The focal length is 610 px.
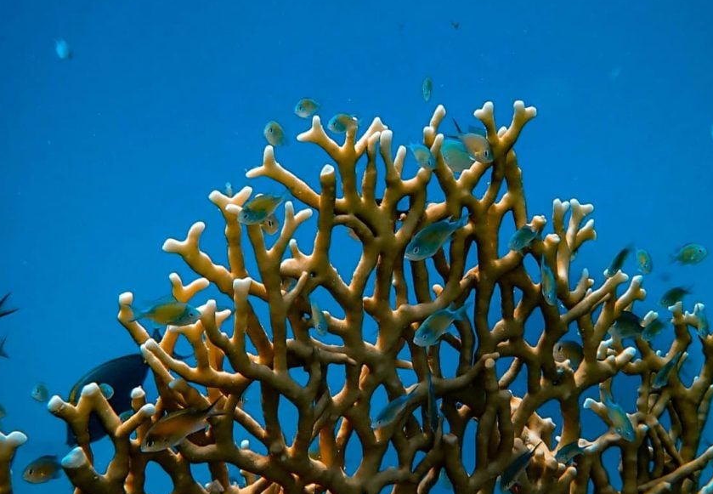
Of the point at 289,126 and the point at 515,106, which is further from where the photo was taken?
the point at 289,126

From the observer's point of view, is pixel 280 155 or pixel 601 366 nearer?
pixel 601 366

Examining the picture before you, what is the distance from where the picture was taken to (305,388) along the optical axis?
9.05 ft

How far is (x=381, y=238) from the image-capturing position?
3.07m

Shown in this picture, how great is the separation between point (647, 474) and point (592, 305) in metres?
1.13

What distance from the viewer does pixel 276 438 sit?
2.76m

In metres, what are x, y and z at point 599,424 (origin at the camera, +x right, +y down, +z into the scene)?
(9.81, 7.18, 24.91)

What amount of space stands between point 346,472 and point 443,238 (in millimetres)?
1321

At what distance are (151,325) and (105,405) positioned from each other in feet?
2.23

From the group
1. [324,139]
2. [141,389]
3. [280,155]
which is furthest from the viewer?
[280,155]

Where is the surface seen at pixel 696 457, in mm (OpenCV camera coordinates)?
(2016, 1247, 3681)

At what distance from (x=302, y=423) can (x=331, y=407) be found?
0.19 metres

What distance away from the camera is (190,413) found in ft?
8.04

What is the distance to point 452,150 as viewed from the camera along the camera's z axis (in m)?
3.67

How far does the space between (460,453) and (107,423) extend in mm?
1711

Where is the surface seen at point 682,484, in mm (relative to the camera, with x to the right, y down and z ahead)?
(1934, 1408, 3673)

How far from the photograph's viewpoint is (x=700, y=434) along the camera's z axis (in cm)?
380

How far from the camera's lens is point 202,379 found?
265cm

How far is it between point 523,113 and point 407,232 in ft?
3.27

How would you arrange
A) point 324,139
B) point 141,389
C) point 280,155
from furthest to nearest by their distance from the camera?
1. point 280,155
2. point 324,139
3. point 141,389

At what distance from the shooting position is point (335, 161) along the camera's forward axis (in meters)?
3.15

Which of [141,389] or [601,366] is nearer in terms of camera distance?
[141,389]

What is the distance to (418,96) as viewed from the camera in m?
60.8
